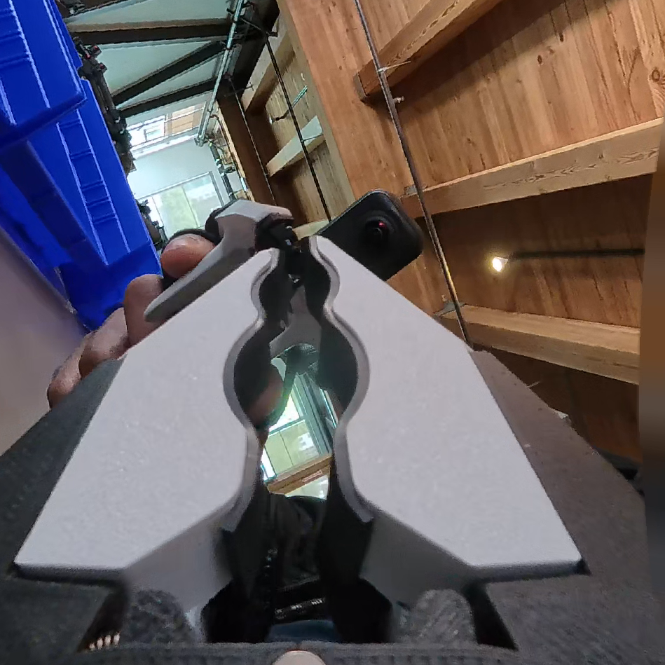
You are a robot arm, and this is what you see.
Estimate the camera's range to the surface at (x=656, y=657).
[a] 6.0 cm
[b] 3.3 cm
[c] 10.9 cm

a

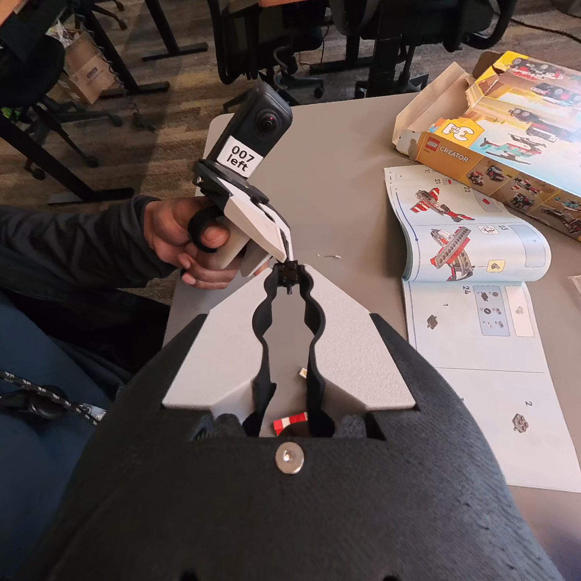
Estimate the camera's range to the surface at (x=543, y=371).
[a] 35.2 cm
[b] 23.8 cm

b

